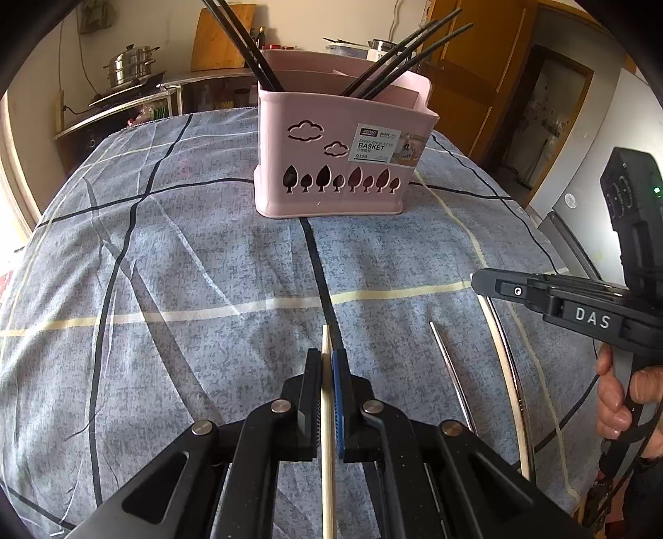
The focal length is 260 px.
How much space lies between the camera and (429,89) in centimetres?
16.6

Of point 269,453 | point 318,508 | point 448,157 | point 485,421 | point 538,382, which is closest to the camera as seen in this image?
point 269,453

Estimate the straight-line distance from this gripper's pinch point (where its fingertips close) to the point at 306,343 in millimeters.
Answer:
23

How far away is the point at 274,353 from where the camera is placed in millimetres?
141

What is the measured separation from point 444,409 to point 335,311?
9.6 centimetres

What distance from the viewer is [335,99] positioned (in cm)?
13.8

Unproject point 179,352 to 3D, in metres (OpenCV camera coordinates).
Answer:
(-0.088, 0.037, 0.129)

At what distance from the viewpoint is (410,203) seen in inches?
10.26

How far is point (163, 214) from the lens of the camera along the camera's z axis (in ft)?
0.62

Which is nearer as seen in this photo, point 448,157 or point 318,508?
point 318,508

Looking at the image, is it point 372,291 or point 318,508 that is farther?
point 372,291

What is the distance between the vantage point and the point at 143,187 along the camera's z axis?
21.1 centimetres

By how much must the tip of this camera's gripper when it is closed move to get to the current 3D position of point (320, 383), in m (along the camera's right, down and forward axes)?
(-0.003, 0.001, -0.037)

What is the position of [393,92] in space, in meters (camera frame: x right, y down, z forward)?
(0.059, -0.180, 0.174)

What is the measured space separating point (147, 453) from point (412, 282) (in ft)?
0.71

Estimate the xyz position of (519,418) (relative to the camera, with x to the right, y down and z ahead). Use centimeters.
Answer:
(13.8, 9.2, 12.7)

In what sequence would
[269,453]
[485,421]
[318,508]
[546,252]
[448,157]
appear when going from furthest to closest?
[448,157], [546,252], [485,421], [318,508], [269,453]

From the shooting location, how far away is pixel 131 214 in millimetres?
185

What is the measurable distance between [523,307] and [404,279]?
0.14 m

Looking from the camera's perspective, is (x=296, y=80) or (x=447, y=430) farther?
(x=296, y=80)

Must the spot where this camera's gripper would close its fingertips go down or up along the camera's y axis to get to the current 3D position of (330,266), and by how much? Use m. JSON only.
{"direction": "up", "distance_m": 0.052}

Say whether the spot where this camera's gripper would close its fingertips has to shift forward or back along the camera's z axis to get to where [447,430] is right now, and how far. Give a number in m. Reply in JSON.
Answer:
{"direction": "back", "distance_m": 0.065}

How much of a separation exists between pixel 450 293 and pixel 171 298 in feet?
0.69

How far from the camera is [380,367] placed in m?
0.15

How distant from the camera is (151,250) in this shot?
6.53 inches

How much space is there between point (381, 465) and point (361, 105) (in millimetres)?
201

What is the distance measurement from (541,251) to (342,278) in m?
0.31
